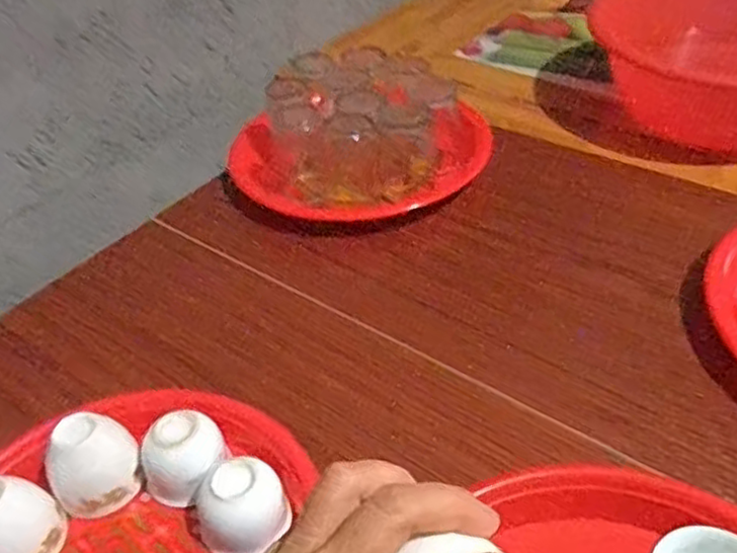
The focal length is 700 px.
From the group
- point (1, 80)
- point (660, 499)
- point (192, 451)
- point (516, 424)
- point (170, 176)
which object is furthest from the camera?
point (170, 176)

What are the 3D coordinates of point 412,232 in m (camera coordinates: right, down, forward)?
(0.040, -0.040, 0.634)

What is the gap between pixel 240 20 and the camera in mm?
924

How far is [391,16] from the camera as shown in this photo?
111.1cm

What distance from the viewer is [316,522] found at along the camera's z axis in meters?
0.255

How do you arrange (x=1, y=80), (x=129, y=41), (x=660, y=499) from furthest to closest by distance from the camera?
(x=129, y=41) > (x=1, y=80) > (x=660, y=499)

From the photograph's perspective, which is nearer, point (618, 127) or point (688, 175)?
point (688, 175)

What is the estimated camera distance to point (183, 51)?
0.878m

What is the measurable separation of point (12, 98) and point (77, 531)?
508 millimetres

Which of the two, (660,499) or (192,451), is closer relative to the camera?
(660,499)

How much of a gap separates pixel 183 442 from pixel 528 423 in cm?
25.0

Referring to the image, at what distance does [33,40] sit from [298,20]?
1.263ft

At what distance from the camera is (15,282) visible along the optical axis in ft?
2.652

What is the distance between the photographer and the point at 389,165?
27.00 inches

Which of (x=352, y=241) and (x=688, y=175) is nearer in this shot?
(x=352, y=241)

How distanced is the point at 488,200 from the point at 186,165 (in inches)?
17.76

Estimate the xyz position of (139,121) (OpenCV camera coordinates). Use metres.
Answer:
(-0.285, -0.193, 0.867)

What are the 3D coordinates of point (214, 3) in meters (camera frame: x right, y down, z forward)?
(-0.195, -0.345, 0.883)

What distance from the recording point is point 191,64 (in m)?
0.891

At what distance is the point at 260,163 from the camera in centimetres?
72.0

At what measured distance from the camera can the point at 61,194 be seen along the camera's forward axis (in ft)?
2.706

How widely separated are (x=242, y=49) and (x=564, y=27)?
469 millimetres

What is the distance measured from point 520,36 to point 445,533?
0.904 metres
